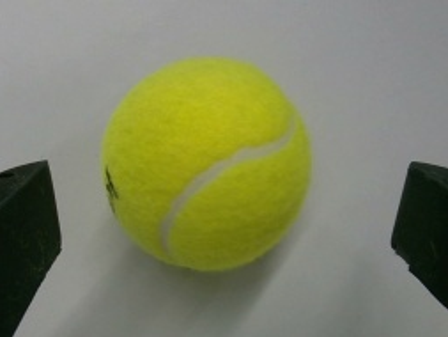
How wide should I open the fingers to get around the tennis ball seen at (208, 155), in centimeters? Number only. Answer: 5.8
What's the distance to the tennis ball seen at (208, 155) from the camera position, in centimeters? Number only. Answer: 9.4
